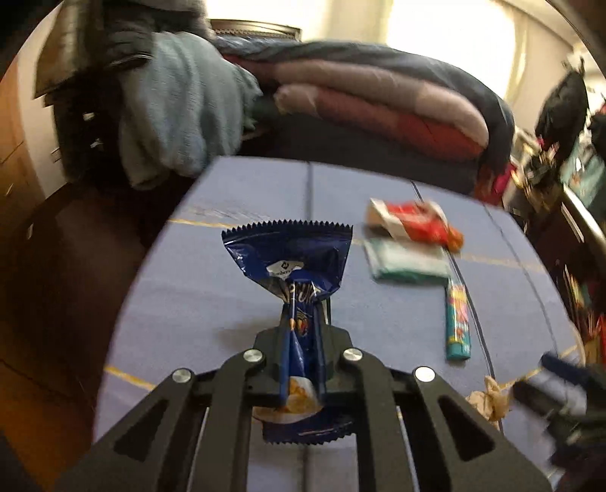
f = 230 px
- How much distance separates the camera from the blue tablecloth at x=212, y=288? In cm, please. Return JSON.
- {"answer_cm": 16.9}
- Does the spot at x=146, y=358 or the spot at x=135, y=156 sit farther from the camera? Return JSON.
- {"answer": "spot at x=135, y=156"}
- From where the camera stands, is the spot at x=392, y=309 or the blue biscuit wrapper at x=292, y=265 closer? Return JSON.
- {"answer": "blue biscuit wrapper at x=292, y=265"}
